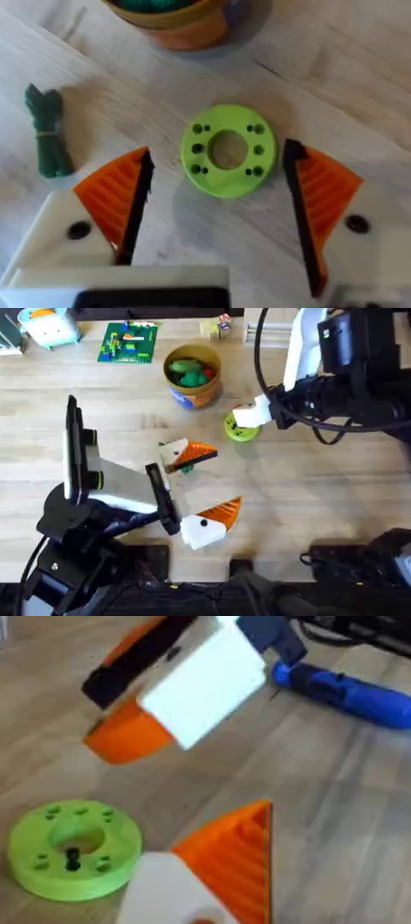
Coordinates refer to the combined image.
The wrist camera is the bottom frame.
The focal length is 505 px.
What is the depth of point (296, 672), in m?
0.706
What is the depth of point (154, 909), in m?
0.117
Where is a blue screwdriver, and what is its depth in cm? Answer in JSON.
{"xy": [353, 689], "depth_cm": 67.9}
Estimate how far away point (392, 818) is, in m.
0.522
